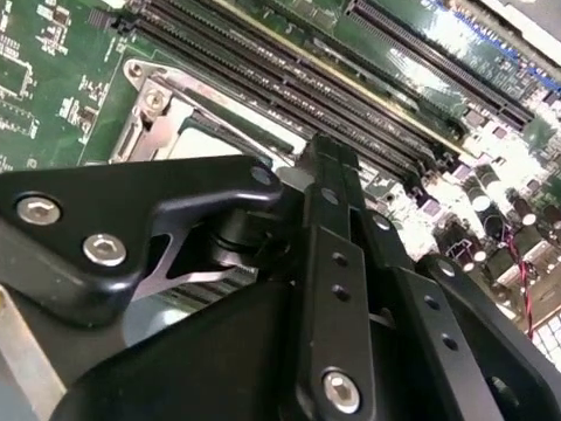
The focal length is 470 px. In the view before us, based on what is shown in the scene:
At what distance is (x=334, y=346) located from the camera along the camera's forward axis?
70 mm

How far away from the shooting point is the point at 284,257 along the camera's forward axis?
10.3 cm

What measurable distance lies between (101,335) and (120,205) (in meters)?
0.023

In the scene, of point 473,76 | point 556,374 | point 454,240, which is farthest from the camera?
point 454,240

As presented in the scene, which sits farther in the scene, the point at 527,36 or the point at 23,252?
the point at 527,36

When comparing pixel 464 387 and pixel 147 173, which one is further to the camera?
pixel 147 173

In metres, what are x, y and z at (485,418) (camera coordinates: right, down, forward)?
(0.030, 0.031, 0.068)

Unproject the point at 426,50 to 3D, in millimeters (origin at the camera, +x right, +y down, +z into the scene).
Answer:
(54, -59, 168)

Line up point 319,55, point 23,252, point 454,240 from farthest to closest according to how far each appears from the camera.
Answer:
point 454,240 → point 319,55 → point 23,252

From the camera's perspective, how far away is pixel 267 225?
0.108 m

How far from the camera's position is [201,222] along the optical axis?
0.104 meters

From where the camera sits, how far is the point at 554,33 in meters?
0.106

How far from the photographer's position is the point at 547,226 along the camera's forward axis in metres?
0.217

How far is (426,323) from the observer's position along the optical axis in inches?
3.27

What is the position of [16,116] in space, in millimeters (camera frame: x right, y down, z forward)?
(-114, -41, 201)

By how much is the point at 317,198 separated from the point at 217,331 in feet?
0.162

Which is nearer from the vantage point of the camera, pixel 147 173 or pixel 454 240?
pixel 147 173

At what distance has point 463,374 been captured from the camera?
2.93 inches

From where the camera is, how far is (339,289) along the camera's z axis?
8.4 centimetres

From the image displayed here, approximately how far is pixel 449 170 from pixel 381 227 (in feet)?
0.285

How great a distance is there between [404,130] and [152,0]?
4.37 inches

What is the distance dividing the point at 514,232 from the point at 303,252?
17.4 cm
